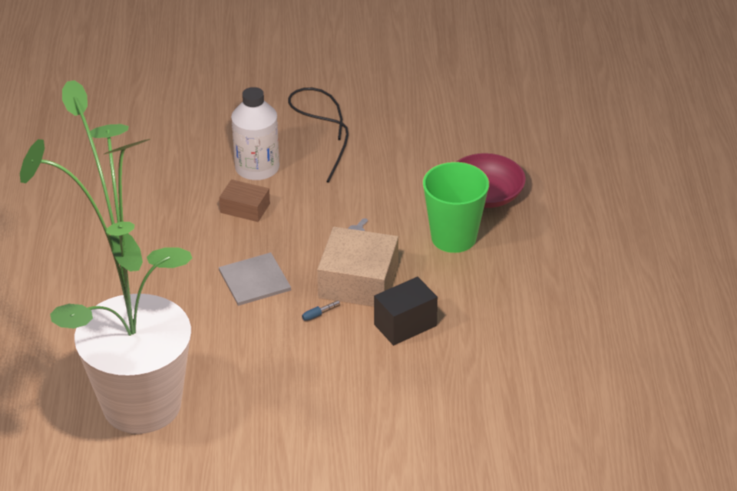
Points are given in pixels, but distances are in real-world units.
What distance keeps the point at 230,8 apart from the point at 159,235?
1.816 ft

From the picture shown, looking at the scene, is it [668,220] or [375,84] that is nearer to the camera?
[668,220]

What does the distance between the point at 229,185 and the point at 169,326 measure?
1.287ft

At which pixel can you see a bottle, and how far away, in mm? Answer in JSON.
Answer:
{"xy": [255, 136], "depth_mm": 2452}

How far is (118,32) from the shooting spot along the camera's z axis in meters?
2.78

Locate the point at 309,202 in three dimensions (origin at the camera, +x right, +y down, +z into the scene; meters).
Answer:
(-0.083, -0.060, 2.466)

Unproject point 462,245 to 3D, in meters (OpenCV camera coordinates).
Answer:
(0.127, 0.001, 2.378)

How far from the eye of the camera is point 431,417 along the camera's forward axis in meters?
2.16

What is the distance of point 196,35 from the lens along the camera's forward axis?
2.77 metres

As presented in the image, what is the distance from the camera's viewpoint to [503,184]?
2.49 m

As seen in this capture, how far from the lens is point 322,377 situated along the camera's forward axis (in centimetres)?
221.4

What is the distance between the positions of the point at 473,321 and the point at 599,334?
16.4 cm

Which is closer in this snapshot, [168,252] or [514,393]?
[168,252]

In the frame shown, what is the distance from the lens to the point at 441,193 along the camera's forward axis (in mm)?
2397

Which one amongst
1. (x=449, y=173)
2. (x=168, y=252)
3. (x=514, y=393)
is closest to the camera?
(x=168, y=252)

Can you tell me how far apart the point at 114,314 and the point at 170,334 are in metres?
0.08

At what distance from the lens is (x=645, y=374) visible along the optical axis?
221.5 cm

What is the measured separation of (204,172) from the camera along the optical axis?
2517 mm
